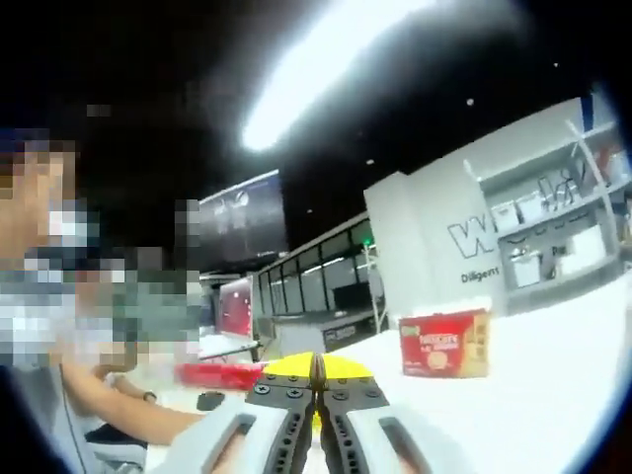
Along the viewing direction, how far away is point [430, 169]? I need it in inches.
97.4

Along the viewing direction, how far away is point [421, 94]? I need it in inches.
55.1

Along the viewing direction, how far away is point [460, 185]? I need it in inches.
83.6

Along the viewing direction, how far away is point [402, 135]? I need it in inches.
79.7

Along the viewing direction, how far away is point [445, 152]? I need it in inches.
89.0

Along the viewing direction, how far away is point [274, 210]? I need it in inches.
29.7

